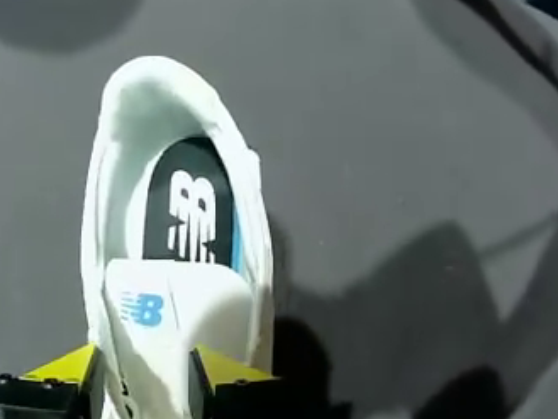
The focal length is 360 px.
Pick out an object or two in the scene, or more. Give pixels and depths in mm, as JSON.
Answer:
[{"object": "insole", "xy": [189, 209], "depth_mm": 191}]

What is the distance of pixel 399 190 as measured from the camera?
0.833ft

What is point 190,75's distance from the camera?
0.14 m

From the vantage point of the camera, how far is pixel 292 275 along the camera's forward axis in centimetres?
23.2

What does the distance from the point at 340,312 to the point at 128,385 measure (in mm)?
150

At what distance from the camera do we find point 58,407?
6.1 cm

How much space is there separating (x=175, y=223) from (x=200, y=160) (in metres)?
0.04

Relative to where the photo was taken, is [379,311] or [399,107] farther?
[399,107]

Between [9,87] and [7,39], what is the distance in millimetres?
69

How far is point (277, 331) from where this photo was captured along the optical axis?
222 mm

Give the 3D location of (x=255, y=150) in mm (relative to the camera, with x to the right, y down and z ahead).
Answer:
(-16, -41, 249)

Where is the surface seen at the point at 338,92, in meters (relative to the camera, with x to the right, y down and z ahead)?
(0.050, -0.089, 0.268)

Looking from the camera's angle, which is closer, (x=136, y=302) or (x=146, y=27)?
(x=136, y=302)

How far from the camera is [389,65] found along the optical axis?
281 mm

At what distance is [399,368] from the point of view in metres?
0.23

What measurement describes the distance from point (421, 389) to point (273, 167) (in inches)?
7.58

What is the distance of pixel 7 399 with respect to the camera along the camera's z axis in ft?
0.18

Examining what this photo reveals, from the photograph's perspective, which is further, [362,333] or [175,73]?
[362,333]
